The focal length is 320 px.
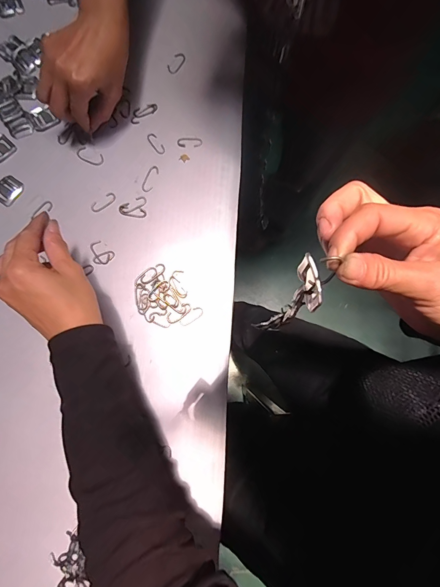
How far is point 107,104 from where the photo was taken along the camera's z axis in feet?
1.228

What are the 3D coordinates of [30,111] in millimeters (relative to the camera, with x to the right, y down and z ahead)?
(-245, -236, 416)

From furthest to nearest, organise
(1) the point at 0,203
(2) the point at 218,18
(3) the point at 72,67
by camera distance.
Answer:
(2) the point at 218,18 → (1) the point at 0,203 → (3) the point at 72,67

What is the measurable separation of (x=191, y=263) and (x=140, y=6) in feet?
1.205

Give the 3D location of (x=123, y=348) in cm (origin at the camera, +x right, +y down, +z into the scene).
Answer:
(-11.0, 6.3, 36.6)

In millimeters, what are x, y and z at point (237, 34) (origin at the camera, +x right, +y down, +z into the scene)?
(25, -356, 443)

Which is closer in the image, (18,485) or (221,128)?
(18,485)

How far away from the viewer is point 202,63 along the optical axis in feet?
1.432

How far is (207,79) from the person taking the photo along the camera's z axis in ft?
1.420

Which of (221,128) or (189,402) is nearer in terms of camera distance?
(189,402)

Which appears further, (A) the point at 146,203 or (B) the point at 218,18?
(B) the point at 218,18

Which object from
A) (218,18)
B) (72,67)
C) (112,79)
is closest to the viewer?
(72,67)

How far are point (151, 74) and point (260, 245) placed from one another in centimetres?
72.2

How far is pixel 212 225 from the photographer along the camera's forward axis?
388 millimetres

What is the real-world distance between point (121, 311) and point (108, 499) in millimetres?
197

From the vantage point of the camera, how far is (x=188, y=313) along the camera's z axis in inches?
14.73

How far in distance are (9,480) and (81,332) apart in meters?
0.215

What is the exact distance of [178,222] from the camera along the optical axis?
0.392m

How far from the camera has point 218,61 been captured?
436 millimetres

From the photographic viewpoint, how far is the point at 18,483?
1.120 feet

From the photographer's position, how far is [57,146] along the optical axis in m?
0.413

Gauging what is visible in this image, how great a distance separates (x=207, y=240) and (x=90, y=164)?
7.11 inches

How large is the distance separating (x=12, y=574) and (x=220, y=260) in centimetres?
38.7
